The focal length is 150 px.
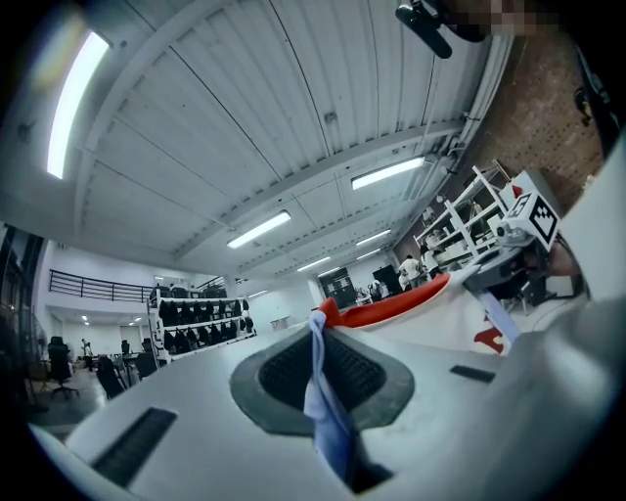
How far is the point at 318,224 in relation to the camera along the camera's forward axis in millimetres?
3499

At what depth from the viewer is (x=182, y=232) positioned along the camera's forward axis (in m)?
2.011

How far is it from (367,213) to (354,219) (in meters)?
0.353

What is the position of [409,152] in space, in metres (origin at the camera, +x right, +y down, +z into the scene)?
(1.621, -1.740, 2.000)

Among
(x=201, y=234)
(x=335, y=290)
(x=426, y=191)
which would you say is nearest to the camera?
(x=201, y=234)

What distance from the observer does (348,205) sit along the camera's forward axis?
3154mm

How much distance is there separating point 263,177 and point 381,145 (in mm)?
1647

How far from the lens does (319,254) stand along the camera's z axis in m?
4.532

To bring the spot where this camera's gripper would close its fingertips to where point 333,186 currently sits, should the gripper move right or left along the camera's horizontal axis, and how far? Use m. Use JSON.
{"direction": "right", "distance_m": 0.293}

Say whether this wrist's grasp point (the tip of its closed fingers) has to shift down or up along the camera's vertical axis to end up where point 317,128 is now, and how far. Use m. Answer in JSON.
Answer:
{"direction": "up", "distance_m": 1.447}

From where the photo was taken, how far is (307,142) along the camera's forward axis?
59.10 inches

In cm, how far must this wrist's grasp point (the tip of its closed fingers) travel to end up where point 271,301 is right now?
499.9

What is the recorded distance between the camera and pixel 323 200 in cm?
267.5

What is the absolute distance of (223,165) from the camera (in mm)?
1387

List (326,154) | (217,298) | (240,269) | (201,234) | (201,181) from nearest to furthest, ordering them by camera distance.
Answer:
(201,181) < (326,154) < (201,234) < (217,298) < (240,269)

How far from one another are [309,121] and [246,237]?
1.842 meters

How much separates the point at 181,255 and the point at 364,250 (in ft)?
15.582

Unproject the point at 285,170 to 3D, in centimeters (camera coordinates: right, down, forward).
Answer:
(-40.4, -109.2, 179.3)

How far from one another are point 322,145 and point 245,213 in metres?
1.402

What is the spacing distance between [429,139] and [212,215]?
151.18 inches

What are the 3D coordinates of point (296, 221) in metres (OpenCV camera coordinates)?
(-0.395, -0.657, 3.062)

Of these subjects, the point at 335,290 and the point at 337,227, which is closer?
the point at 337,227

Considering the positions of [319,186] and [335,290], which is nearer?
[319,186]

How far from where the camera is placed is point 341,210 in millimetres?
3264

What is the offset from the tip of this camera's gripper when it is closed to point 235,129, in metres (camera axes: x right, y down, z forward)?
(-0.791, -1.256, 0.973)

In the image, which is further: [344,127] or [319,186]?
[319,186]

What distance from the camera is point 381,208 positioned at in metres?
3.412
